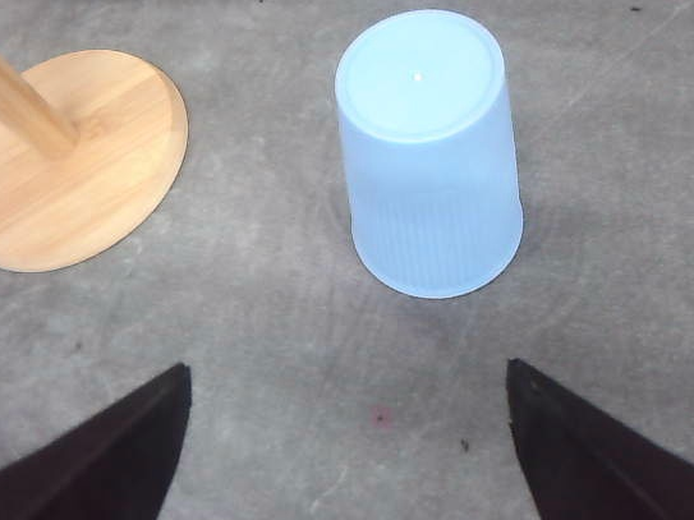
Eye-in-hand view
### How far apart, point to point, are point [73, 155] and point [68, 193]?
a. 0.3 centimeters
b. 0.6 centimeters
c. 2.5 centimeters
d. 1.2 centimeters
c

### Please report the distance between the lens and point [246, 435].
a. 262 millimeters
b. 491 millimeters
a

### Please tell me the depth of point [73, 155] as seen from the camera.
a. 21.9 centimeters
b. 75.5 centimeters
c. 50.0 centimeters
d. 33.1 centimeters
d

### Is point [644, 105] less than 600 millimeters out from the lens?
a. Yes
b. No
a

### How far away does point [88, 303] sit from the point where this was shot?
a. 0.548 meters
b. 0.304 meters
b

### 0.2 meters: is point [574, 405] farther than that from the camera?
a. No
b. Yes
a

